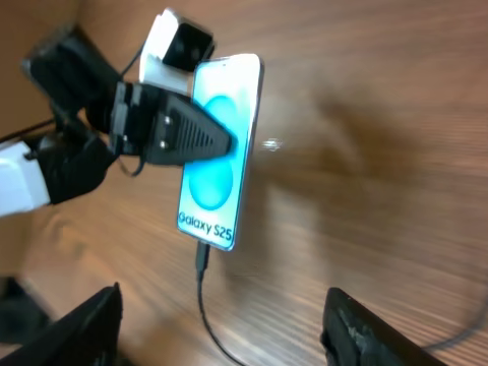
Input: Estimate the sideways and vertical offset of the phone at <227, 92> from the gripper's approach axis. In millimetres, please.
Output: right by 2, up by 29
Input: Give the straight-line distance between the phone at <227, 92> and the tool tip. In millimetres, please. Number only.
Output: 190
